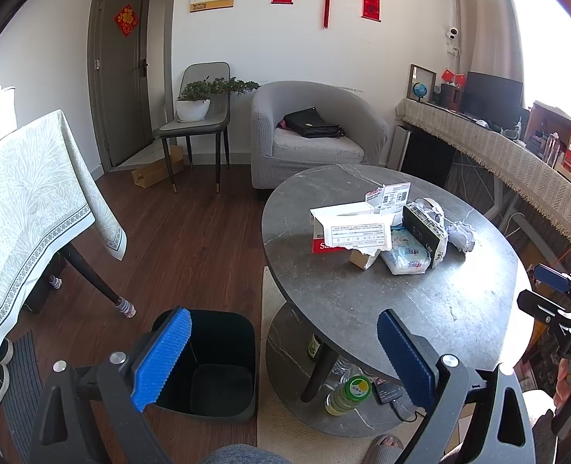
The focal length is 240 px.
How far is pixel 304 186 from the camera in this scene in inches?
15.62

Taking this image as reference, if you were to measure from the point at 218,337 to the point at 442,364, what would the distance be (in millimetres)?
545

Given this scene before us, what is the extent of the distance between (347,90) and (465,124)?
894 mm

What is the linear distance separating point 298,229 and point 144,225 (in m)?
1.146

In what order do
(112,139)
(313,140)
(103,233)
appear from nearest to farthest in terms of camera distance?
(103,233) → (313,140) → (112,139)

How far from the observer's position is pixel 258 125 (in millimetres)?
1009

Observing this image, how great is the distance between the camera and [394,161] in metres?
1.604

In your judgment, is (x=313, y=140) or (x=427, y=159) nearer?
(x=313, y=140)

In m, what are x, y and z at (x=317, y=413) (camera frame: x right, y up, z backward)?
(0.075, -0.405, -0.408)

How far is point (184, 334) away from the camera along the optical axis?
0.321 ft

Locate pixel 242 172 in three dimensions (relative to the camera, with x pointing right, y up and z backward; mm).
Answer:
(-312, 436, -1674)

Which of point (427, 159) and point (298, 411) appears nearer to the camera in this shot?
point (298, 411)

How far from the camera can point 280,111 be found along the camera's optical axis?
4.479ft

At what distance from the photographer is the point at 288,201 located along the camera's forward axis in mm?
353

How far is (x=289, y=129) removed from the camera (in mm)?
1365

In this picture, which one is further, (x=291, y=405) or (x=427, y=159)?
(x=427, y=159)

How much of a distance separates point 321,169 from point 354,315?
333 millimetres

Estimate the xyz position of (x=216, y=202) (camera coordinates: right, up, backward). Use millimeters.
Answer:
(-401, 176, -1332)

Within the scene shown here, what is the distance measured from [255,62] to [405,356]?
1769 mm

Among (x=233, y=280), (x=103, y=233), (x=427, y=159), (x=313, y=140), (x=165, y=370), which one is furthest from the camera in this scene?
(x=427, y=159)

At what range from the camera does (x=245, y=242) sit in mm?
1064

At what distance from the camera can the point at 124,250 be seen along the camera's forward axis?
20.83 inches

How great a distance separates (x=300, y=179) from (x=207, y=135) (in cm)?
153.7
